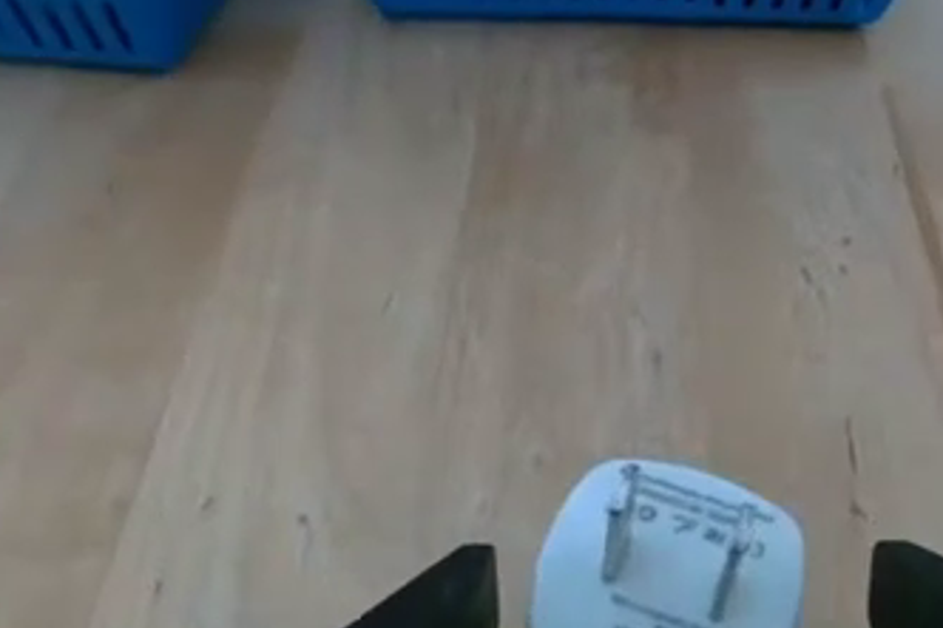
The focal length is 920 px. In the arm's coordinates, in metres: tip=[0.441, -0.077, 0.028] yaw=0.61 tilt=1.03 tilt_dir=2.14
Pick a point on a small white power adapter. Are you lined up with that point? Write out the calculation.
Small white power adapter: at (666, 598)
Spot straight below the gripper: (680, 573)
Gap right in the picture: about -0.003 m
Gap up in the picture: about -0.005 m
Picture right, in the arm's axes = (cos(yaw), sin(yaw)) = (cos(0.61), sin(0.61)) = (0.820, 0.573)
Picture up, in the arm's axes = (-sin(yaw), cos(yaw)) = (-0.573, 0.820)
Move = gap right * picture right + gap up * picture up = -0.003 * (0.820, 0.573) + (-0.005) * (-0.573, 0.820) = (0.000, -0.006) m
New position = tip + move = (0.441, -0.077) + (0.000, -0.006) = (0.441, -0.083) m
Length of the move = sqrt(0.000^2 + (-0.006)^2) = 0.006 m
Lined up (within 0.02 m)? 0.006 < 0.02, so yes
